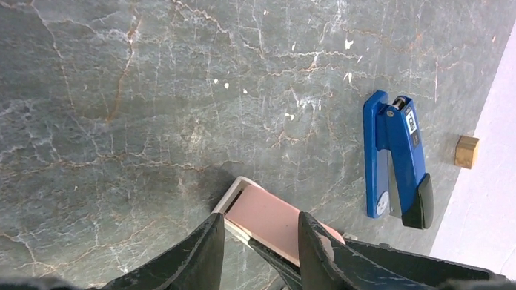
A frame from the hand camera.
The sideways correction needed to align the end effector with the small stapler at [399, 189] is 13.6 centimetres to the right.
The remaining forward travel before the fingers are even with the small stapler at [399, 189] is 11.0 centimetres.
